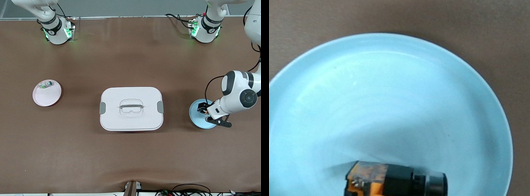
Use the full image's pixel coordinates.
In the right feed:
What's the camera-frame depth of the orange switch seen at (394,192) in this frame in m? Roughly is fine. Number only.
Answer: 0.17
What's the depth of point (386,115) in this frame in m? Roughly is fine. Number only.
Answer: 0.19
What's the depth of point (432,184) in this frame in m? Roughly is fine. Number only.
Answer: 0.18
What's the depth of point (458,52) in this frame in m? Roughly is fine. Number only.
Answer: 0.19
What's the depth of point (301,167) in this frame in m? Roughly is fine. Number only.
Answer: 0.20
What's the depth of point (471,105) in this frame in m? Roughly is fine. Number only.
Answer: 0.19
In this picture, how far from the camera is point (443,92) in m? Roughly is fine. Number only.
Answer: 0.19
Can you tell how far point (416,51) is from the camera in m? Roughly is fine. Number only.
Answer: 0.18
